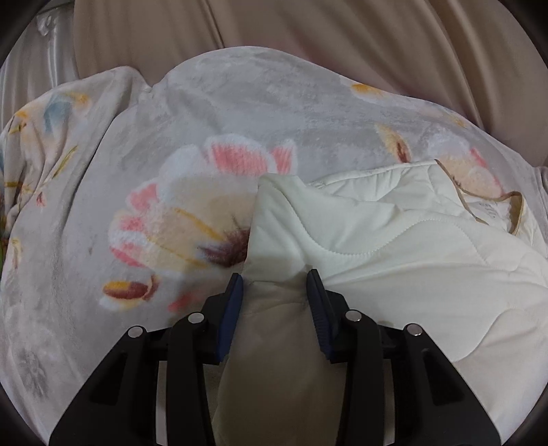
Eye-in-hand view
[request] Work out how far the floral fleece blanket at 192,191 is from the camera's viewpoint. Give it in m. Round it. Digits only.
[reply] 0.18
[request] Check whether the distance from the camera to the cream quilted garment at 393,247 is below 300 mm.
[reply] Yes
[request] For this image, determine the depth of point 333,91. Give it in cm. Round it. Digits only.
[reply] 28
